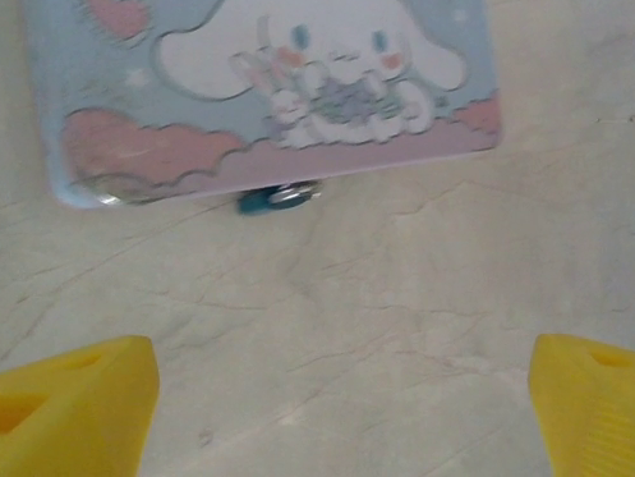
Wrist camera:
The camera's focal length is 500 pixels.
How far do I need to slide sideways to line up with the light-blue cartoon box near column 248, row 26? [centimeters]

left 2.8 cm

how far ahead of the gripper tips is the light-blue cartoon box near column 248, row 26 along its axis
[centimeters]

8.8 cm

